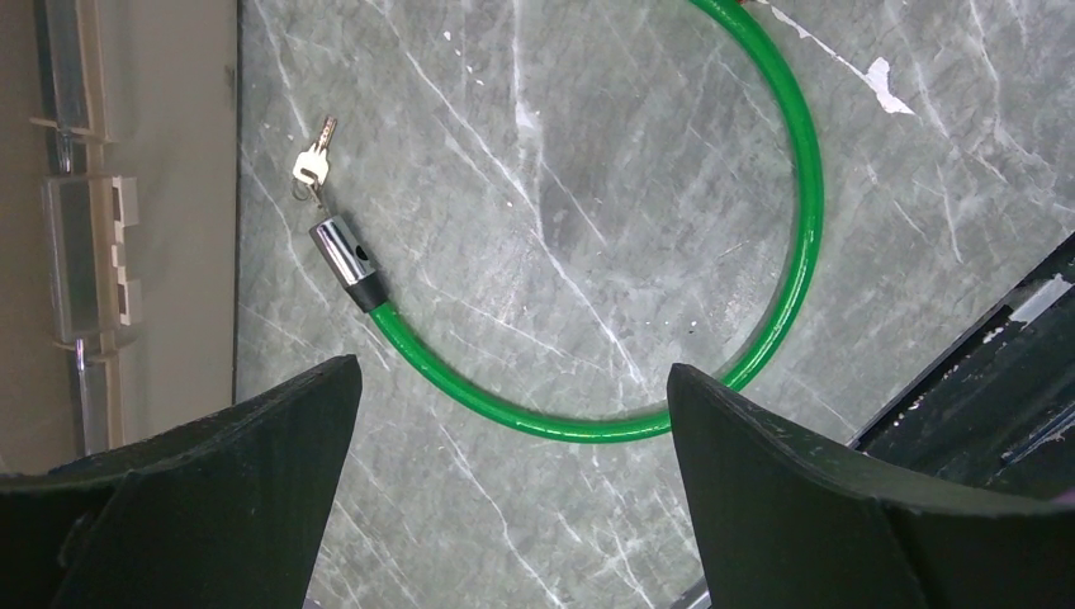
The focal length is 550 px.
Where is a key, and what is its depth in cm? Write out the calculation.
Location: (311, 164)
Endpoints: (305, 184), (332, 117)
Span in the image = √((332 − 305)² + (184 − 117)²) = 72 px
Actual span ≈ 4.3 cm
Depth = focal length × actual span / span in the image = 550 × 4.3 / 72 = 32.8 cm
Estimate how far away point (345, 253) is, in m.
0.318
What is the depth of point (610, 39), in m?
0.282
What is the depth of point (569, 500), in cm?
36.5
